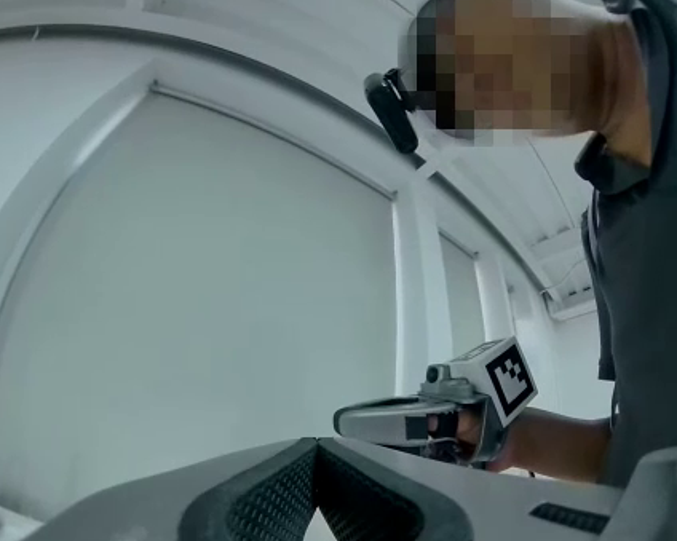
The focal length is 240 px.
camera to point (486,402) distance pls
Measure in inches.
roughly 6.7 inches

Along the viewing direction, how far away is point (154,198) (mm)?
roughly 741 millimetres

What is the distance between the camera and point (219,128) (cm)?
roughly 105.1 centimetres

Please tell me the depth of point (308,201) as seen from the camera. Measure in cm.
roughly 115.0 centimetres

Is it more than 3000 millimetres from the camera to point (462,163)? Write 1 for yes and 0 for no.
0

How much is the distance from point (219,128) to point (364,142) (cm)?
roughly 77.8 centimetres

